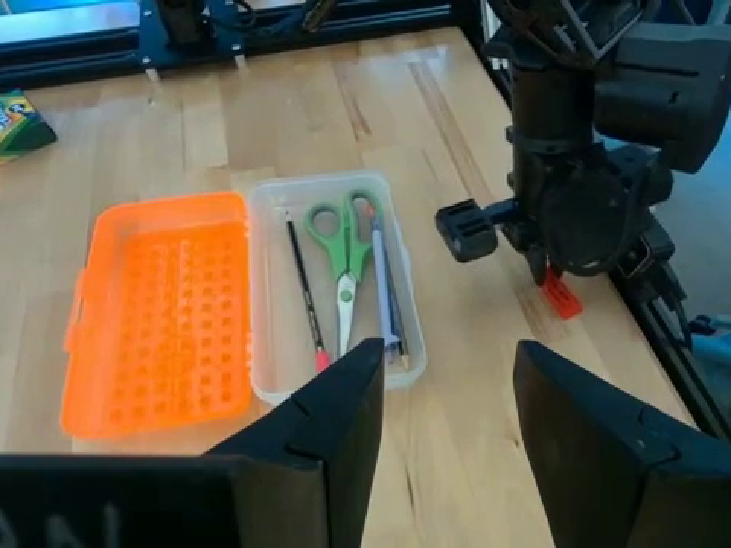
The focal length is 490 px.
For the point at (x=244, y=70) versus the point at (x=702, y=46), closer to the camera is the point at (x=702, y=46).
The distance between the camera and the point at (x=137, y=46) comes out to 25.6 inches.
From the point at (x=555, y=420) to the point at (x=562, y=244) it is 11.6 inches.
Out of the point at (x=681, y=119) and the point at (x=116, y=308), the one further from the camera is the point at (x=116, y=308).
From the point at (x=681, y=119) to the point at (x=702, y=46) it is 1.5 inches.
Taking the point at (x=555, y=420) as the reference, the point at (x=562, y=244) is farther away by 10.6 inches.
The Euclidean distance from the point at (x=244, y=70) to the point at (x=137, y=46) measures 5.5 inches.
